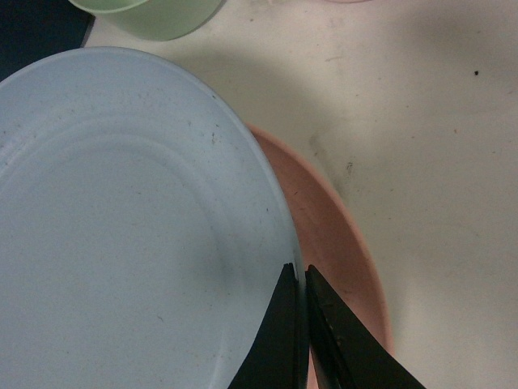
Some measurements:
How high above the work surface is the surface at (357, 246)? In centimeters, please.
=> 3.1
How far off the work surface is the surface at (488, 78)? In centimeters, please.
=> 0.0
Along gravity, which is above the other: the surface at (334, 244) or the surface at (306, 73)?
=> surface at (334, 244)
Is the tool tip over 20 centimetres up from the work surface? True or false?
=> False
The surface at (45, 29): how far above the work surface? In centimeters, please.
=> 3.3
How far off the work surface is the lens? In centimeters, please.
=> 17.9
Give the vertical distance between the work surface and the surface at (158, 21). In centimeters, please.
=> 2.4
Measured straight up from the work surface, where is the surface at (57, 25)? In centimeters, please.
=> 2.8
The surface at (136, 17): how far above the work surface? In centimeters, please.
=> 3.2
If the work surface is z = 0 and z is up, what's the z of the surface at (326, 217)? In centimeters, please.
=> 2.5
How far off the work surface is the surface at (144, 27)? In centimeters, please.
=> 2.1
